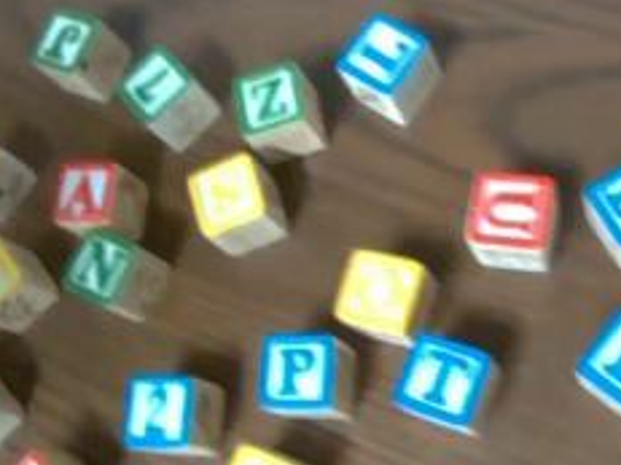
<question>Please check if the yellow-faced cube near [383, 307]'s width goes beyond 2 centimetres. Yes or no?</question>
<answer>yes</answer>
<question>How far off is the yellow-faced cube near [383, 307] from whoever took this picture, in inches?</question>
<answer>13.7</answer>
